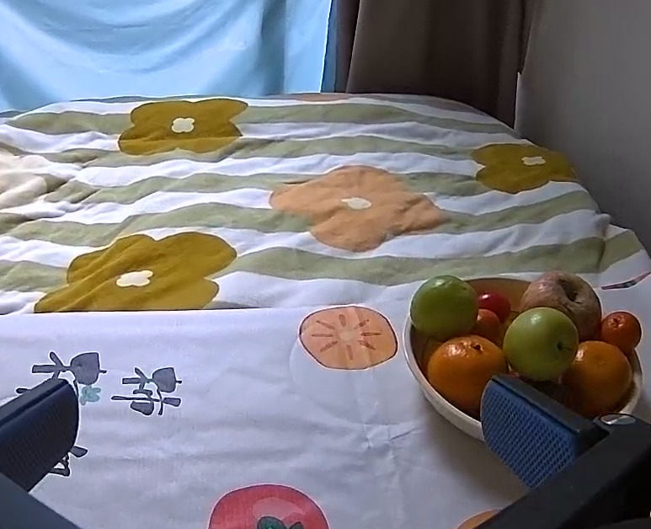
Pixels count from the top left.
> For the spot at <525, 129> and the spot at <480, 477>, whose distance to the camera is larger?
the spot at <525, 129>
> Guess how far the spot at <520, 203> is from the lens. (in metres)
1.096 m
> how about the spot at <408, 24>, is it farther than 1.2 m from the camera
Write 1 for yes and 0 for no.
1
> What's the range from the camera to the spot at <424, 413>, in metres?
0.456 m
